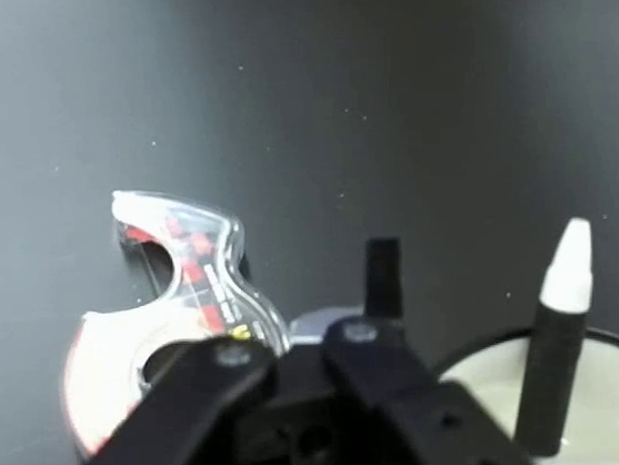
quick q: the spot near (551, 366) under 10 cm from the cam? Answer yes or no. Answer: no
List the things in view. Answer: A tape dispenser, a black-and-white marker-like item, a round white object with a dark rim, a dark gripper and a dark tabletop.
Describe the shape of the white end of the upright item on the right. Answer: Tapered, like a blunt cone.
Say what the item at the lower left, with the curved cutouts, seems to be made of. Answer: It seems to be made of clear plastic with a printed label or card.
